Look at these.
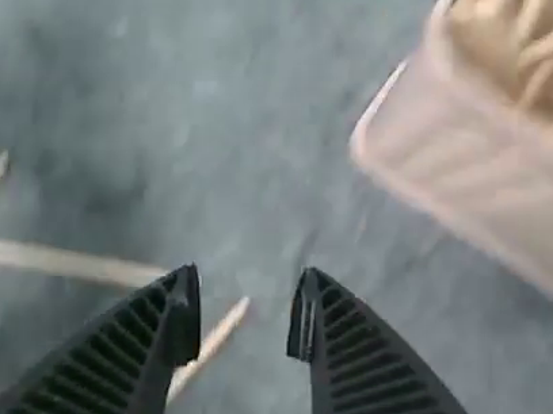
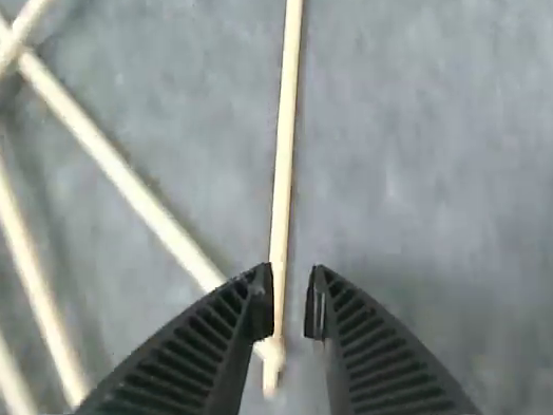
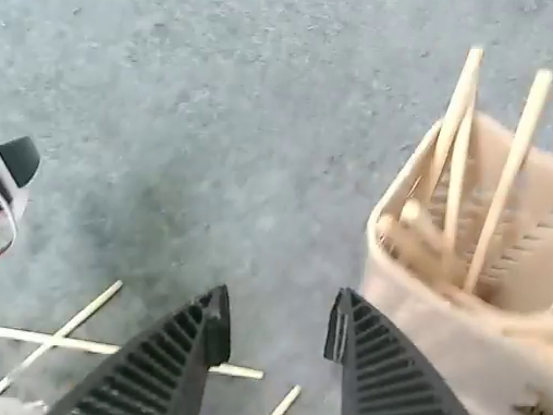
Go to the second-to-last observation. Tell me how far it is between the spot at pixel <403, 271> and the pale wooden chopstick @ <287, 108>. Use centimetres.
7.2 cm
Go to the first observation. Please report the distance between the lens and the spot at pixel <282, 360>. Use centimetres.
31.4 cm
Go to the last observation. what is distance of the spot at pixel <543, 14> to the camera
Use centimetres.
42.0 cm
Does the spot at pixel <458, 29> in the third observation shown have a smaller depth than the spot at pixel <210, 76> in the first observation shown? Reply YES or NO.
NO
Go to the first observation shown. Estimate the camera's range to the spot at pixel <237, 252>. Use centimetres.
31.8 cm
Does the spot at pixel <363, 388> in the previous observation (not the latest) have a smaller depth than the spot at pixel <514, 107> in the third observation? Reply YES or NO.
YES
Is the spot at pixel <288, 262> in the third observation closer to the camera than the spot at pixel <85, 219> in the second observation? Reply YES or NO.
NO
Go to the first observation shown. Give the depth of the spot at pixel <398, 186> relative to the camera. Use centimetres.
32.1 cm
